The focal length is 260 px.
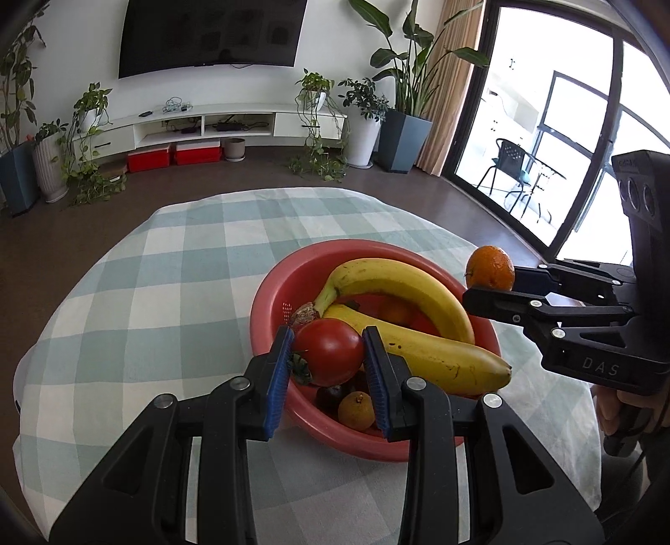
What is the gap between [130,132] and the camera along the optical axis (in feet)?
3.705

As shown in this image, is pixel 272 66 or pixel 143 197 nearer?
pixel 143 197

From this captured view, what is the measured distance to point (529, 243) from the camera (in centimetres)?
169.8

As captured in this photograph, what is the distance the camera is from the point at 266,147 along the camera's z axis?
2018mm

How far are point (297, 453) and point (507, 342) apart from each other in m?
0.262

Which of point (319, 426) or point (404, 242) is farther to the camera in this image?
point (404, 242)

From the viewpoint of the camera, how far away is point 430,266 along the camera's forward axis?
239 mm

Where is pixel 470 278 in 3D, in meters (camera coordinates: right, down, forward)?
(0.091, 0.006, 0.147)

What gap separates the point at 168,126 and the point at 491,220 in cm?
266.5

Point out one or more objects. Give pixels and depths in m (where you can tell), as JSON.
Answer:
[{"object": "red bowl", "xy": [293, 272], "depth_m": 0.202}, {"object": "glass door", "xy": [565, 125]}, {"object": "orange", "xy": [490, 268], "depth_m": 0.138}, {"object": "red tomato", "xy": [329, 351], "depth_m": 0.104}]

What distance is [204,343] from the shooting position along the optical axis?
19.5 centimetres

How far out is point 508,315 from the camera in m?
0.117

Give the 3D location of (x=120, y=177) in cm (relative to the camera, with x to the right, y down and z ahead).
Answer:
(-140.9, -62.4, 127.0)

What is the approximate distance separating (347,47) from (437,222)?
155.2 cm

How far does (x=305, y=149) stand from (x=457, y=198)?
1361 millimetres

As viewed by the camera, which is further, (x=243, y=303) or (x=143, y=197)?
(x=143, y=197)

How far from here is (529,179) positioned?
186.6 centimetres

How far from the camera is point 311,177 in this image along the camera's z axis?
166.5 cm
